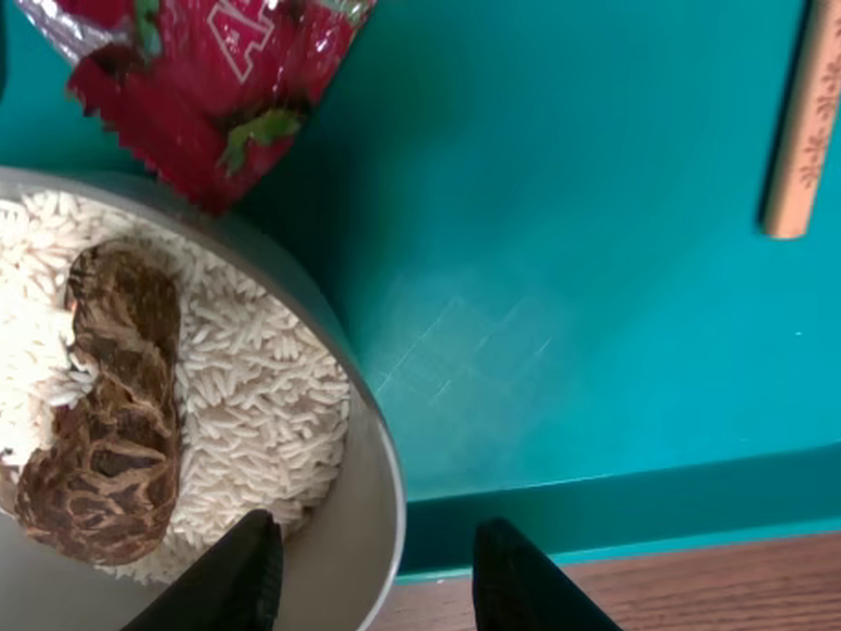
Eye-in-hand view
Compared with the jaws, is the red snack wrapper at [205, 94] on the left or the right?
I'm going with left.

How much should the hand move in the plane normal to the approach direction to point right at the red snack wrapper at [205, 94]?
It's 2.3 centimetres left and 6.6 centimetres up.

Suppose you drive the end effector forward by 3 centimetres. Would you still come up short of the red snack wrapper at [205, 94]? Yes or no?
no

